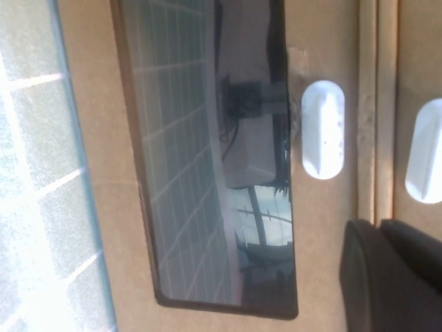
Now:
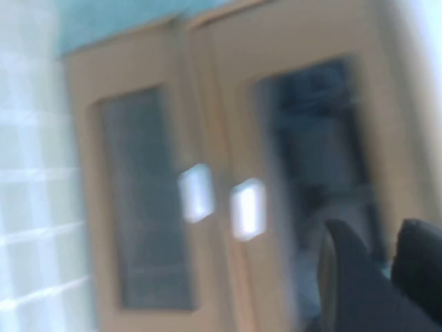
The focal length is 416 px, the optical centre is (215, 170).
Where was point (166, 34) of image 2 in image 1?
out of view
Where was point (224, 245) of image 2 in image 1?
hidden
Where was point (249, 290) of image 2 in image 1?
hidden
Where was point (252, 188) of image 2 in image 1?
out of view
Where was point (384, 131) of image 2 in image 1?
out of view
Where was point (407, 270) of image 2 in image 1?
on the gripper
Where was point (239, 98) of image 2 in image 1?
out of view
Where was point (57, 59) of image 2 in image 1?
out of view
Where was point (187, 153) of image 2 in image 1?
[309, 55]
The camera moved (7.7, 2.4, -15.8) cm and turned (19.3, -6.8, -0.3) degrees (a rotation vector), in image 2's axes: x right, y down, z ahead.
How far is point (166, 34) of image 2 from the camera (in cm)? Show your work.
Match in image 1: out of view, so can't triangulate
Estimated depth ≈ 31.6 cm
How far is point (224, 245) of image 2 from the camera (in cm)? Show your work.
Match in image 1: hidden, so can't triangulate
Estimated depth ≈ 30.7 cm
